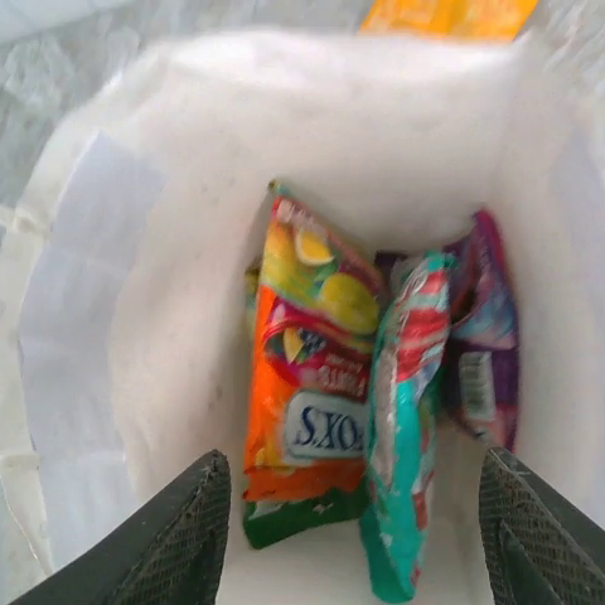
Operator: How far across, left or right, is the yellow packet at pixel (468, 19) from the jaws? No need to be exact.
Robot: 4in to the right.
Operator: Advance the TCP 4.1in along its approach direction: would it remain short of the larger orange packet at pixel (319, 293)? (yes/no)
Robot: Yes.
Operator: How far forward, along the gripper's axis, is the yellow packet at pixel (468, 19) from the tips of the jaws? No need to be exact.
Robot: 15in.
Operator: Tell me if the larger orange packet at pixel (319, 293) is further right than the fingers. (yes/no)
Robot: No.
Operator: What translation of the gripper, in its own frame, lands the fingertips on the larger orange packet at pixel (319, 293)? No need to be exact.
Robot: 1in to the left / 2in down / 7in forward.
